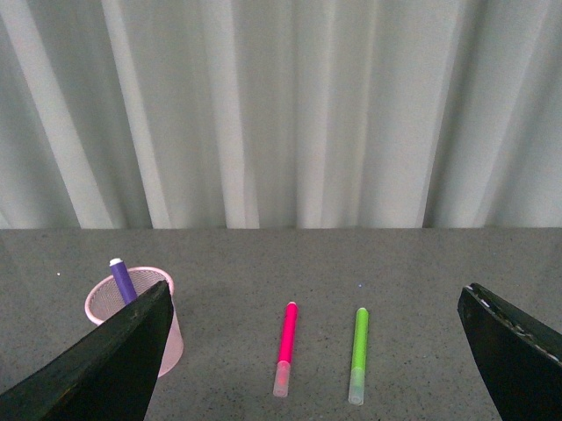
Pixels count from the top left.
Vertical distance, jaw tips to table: 285 mm
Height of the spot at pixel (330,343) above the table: 0 mm
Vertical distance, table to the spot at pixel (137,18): 357 mm
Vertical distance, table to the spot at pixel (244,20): 350 mm
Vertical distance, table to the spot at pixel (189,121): 197 mm
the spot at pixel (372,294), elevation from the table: 0 mm
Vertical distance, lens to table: 355 mm
